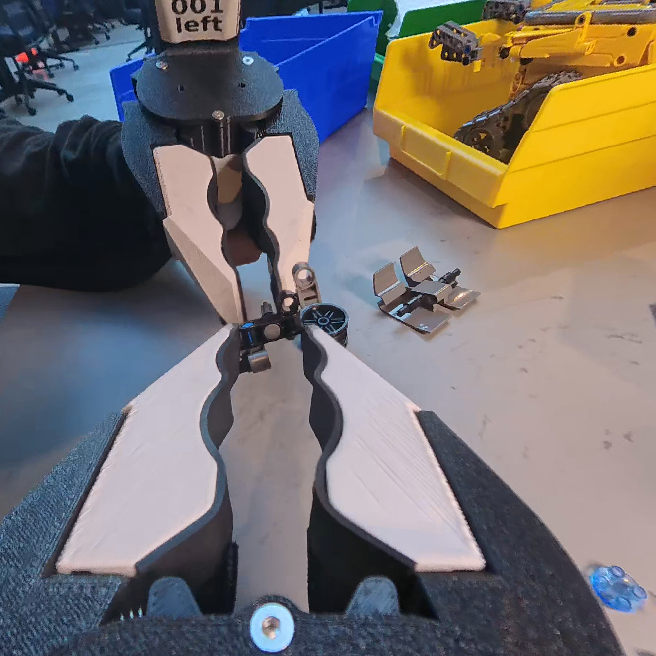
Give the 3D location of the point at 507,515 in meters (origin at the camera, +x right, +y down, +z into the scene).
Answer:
(0.031, 0.034, 0.072)

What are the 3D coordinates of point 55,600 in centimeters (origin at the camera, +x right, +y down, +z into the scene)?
(-4.0, 3.9, 4.9)

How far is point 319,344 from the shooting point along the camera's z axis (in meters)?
0.122

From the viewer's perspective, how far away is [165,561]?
57 millimetres

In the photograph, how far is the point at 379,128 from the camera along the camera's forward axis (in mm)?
453

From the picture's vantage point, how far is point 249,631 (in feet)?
0.152

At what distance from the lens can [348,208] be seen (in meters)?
0.404

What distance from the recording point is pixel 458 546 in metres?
0.065

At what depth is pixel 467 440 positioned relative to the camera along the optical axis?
21.0 centimetres

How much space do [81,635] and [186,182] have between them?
175 millimetres

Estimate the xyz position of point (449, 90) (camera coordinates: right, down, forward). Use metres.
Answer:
(0.121, -0.245, 0.472)

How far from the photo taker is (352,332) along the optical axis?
0.273 m

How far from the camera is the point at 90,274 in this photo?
12.27 inches
